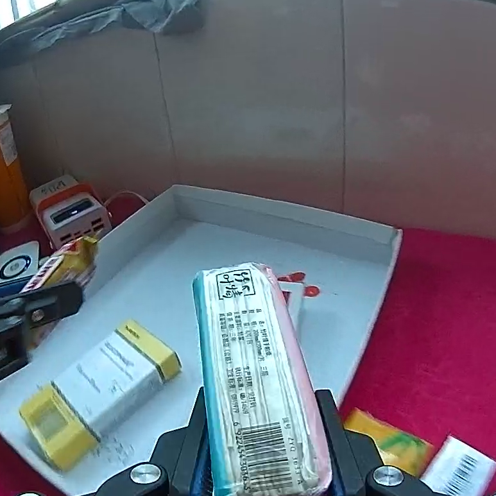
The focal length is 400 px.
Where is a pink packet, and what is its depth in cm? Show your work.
Location: (257, 393)
Edge pixels: (206, 406), (315, 395)
Apparent size = √((315 - 206)² + (406 - 395)²) = 110 px
Actual size ≈ 2.6 cm
Distance = focal length × actual size / apparent size = 400 × 2.6 / 110 = 9.5 cm
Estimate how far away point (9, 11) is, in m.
0.542
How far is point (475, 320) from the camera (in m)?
0.297
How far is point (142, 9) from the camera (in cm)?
32.1
